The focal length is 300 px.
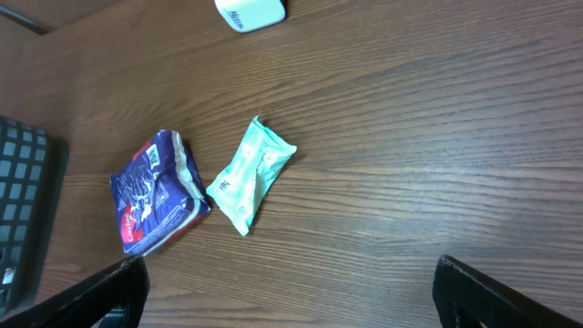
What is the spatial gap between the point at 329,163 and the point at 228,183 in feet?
0.425

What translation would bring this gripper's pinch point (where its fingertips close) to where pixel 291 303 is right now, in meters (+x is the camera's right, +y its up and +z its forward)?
(0.003, -0.124, 0.237)

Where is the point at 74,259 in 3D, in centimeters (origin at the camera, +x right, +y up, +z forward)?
(-38.3, -17.3, 52.2)

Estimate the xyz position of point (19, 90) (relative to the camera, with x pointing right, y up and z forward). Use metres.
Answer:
(-0.706, 0.189, 0.767)

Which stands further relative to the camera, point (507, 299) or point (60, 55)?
point (60, 55)

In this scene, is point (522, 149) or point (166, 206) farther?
point (166, 206)

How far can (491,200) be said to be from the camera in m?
0.267

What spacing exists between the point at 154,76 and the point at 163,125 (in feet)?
0.347

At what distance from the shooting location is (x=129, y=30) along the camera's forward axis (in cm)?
59.2

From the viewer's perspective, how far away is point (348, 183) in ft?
1.082

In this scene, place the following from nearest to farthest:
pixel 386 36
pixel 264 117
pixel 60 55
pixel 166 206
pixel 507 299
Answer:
pixel 507 299, pixel 386 36, pixel 166 206, pixel 264 117, pixel 60 55

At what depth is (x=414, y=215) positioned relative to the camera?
29.3 cm

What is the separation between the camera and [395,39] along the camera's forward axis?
0.339 m

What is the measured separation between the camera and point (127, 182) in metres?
0.407

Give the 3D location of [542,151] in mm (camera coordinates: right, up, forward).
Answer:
(224, 10, 258)

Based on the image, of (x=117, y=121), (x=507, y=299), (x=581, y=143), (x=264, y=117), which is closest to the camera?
(x=507, y=299)

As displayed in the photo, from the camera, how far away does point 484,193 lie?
0.888 feet

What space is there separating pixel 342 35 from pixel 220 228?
11.59 inches

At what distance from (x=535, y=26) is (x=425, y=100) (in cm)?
11.5

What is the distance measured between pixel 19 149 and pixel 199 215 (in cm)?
38.9

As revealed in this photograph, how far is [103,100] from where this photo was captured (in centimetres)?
58.3

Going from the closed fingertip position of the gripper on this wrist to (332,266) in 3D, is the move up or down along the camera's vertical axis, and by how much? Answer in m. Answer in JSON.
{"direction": "down", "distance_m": 0.078}

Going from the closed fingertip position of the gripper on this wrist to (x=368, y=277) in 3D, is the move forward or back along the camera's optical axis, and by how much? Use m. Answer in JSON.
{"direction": "forward", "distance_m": 0.206}

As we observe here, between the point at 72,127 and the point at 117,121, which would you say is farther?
the point at 72,127

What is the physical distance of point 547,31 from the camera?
0.274 meters

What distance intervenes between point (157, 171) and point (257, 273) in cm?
18.3

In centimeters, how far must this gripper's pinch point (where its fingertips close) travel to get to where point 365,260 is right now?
23.5
